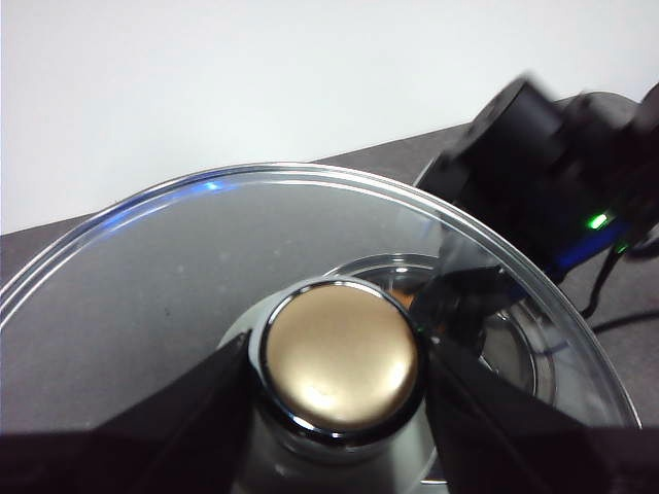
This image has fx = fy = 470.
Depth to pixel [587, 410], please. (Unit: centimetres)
18.3 centimetres.
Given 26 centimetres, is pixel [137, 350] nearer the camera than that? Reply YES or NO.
NO.
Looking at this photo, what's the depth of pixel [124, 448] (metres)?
0.063 metres.
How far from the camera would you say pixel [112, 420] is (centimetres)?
8.5 centimetres.
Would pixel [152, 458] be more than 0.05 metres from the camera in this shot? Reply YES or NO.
YES.
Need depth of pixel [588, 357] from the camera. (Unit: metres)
0.187 metres.
